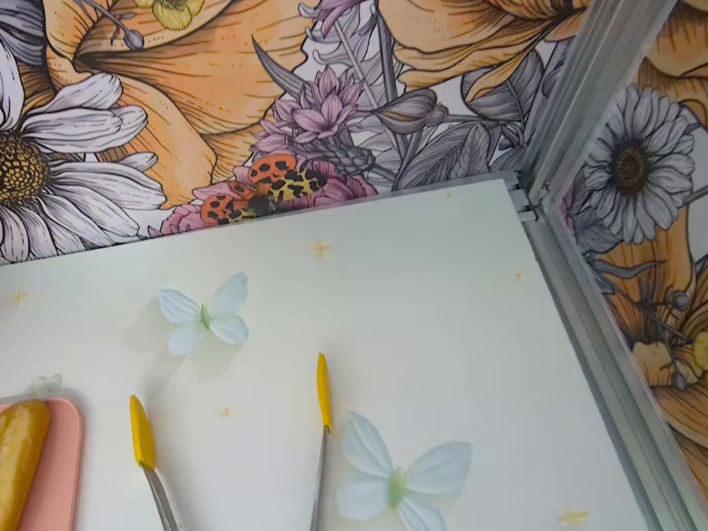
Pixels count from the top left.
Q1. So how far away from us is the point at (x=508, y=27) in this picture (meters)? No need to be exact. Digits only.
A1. 0.44

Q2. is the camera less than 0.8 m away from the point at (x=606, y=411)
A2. yes

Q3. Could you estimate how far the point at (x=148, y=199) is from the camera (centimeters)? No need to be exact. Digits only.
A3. 48

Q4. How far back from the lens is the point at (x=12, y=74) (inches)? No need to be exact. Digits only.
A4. 13

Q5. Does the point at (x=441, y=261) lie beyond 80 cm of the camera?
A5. no

